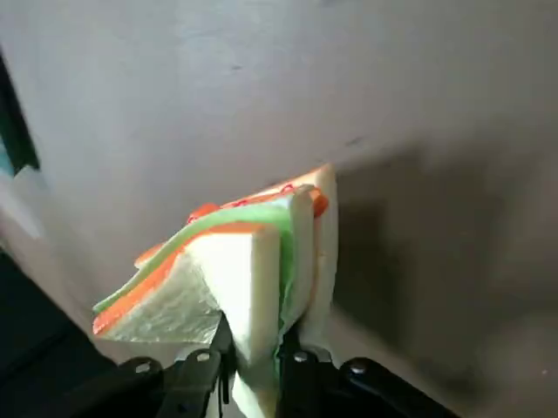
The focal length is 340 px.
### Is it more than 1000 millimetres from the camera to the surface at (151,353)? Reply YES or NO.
NO.

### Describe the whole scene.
A black gripper holds a soft-looking, layered item in white, green and orange, shaped a bit like a sandwich. Behind it is a plain greyish surface with a dark shadow on the right. Dark objects are partly visible at the left edge.

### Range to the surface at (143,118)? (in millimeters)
223

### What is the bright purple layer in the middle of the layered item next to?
The layered item has no purple layer; its coloured layers are green and orange, among white ones.

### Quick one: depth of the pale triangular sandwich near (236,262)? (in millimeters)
108

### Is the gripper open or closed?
Closed around an item

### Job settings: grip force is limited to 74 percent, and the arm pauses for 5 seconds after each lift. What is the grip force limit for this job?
The grip force limit is 74 percent.

